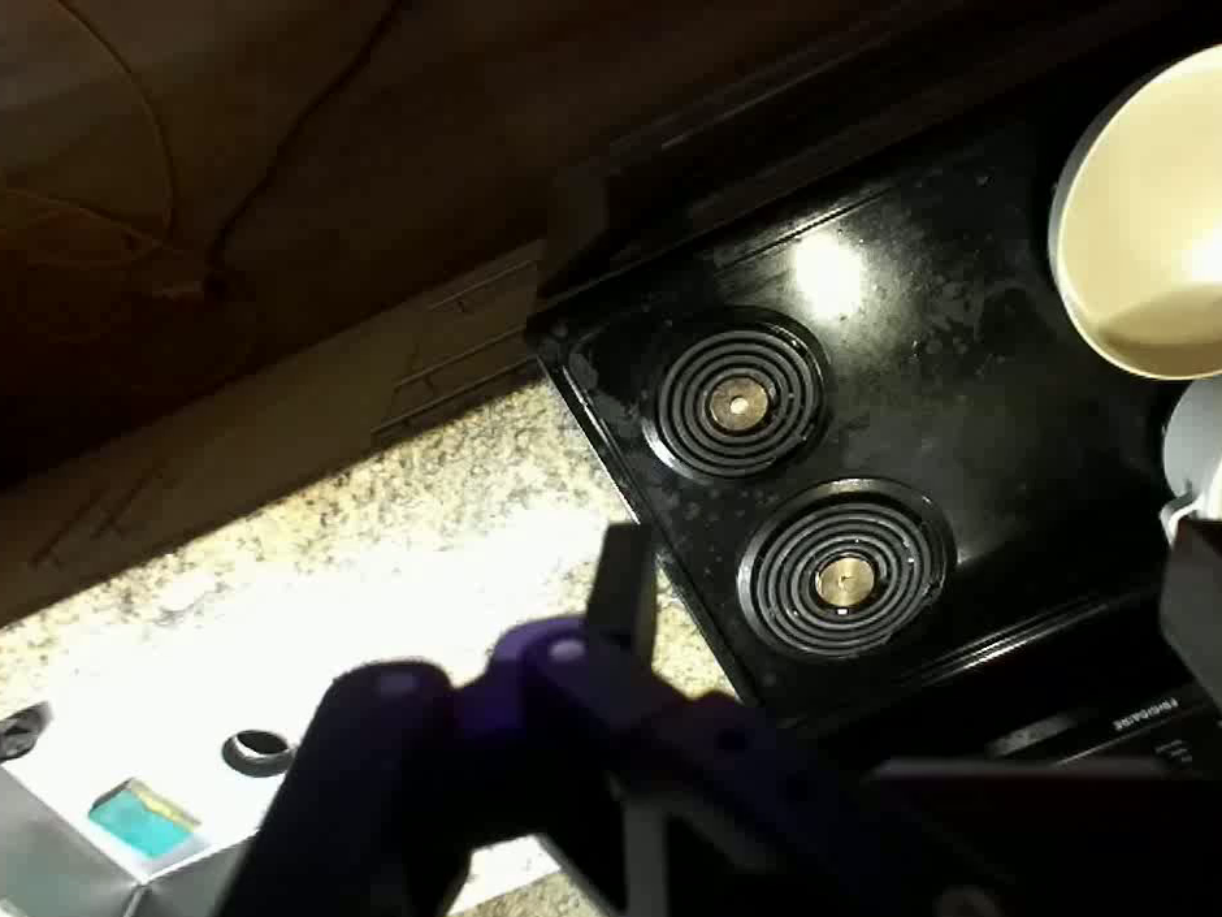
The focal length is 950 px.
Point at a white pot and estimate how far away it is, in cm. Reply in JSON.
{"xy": [1196, 423], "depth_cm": 89.6}
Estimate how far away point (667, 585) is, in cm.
97.6
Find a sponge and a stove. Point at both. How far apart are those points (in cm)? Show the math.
Sponge: pixel (142, 820), depth: about 125.6 cm
Stove: pixel (1006, 429), depth: about 93.0 cm
Offset in the image plane: about 116.0 cm
Depth offset = 125.6 - 93.0 = 32.6 cm
Distance = sqrt(offset in the image plane^2 + depth offset^2) = sqrt(116.0^2 + 32.6^2) = 120.5 cm
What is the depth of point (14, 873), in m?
1.184
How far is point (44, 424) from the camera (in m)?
1.675
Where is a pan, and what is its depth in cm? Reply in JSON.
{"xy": [1203, 168], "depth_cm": 83.6}
